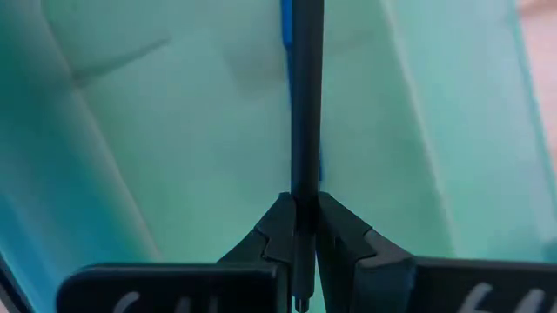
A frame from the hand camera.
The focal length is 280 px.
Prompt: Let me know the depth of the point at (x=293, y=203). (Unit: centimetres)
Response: approximately 9.5 cm

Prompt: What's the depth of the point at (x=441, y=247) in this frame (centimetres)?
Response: approximately 16.2 cm

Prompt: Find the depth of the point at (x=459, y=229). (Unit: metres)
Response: approximately 0.164 m

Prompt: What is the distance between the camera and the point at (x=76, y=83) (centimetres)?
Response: approximately 15.9 cm

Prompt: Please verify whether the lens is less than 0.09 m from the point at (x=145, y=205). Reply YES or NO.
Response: NO

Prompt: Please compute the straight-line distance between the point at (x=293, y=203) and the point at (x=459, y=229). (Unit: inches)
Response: approximately 4.9 in

